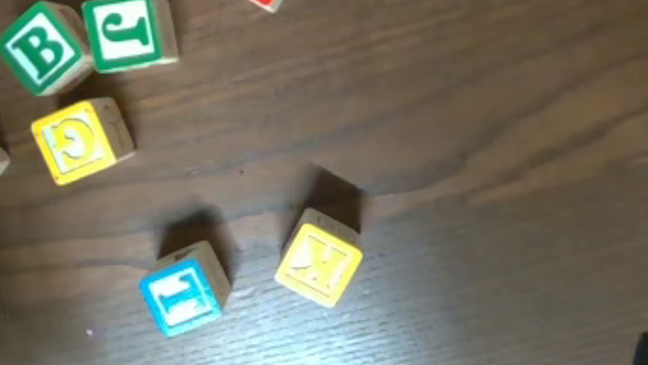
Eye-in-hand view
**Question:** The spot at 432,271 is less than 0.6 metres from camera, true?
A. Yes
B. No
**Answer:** A. Yes

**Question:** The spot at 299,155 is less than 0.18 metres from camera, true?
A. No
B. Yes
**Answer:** A. No

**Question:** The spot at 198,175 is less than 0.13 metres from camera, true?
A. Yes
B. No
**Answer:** B. No

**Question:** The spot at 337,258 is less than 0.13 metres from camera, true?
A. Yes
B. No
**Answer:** B. No

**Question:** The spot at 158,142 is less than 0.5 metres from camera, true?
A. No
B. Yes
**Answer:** B. Yes

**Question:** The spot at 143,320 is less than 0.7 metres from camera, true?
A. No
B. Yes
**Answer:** B. Yes

